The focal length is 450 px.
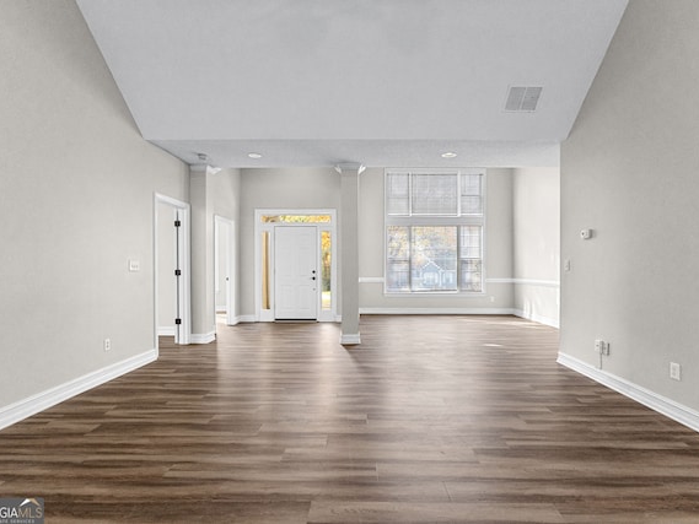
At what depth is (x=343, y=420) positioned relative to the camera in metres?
3.37

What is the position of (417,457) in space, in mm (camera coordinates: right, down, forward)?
(406, 1170, 2705)

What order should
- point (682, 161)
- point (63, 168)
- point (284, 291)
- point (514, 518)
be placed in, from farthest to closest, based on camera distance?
1. point (284, 291)
2. point (63, 168)
3. point (682, 161)
4. point (514, 518)

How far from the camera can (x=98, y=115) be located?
4.52m

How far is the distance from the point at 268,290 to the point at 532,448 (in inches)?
292

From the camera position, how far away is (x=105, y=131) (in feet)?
15.2

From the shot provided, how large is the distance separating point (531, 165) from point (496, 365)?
3068mm

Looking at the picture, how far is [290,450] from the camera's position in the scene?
2.82 metres

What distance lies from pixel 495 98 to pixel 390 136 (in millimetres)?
1206

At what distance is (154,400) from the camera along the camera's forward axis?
3958mm

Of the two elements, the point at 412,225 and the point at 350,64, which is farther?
the point at 412,225

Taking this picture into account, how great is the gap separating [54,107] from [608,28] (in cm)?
495

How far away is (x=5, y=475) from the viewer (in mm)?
2516

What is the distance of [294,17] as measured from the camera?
4160mm

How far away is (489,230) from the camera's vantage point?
10.6 meters

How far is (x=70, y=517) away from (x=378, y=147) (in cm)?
472

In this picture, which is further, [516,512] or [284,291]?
[284,291]

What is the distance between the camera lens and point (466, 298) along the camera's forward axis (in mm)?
10602

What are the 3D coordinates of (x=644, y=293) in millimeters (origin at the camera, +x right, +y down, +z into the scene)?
(2484, 269, 3762)

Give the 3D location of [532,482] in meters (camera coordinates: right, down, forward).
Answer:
(0.97, 1.17, 2.37)

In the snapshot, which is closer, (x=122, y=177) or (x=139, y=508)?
(x=139, y=508)

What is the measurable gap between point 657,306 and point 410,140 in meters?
3.00

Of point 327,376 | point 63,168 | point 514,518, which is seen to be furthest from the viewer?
point 327,376
